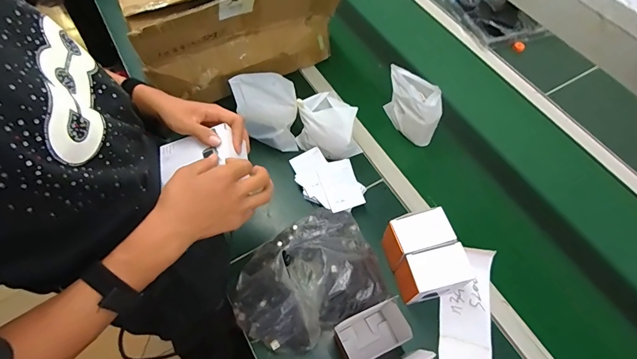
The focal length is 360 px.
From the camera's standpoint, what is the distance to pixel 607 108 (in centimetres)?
101.9

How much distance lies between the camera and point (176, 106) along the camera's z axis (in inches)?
20.49

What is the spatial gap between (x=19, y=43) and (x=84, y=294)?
9.45 inches

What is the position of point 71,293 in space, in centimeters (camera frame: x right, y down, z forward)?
(-23.9, 11.0, 34.9)

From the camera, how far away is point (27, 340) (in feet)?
1.07

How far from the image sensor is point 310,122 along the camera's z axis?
76.0 cm

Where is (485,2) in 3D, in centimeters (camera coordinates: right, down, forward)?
(48.2, -50.9, 103.9)

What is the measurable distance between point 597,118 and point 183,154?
3.720 feet

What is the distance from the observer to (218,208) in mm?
418

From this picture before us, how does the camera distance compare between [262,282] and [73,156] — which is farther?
[262,282]

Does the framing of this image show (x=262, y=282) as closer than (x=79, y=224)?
No

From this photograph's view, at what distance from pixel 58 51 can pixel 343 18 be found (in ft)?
2.52

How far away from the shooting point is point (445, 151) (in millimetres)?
1054

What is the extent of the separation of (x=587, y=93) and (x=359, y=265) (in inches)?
35.27

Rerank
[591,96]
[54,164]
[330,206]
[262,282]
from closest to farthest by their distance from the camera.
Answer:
[54,164] → [262,282] → [330,206] → [591,96]

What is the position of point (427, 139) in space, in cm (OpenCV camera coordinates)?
(24.8, -9.1, 82.3)

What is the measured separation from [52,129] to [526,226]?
1.02 meters

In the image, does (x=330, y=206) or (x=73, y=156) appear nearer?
(x=73, y=156)

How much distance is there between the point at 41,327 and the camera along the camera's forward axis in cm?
33.2

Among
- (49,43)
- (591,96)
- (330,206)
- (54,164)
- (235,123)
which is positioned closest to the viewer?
(54,164)

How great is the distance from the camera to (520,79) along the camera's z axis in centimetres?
94.5

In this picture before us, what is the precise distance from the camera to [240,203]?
0.44 m

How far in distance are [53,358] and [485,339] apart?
0.63 m
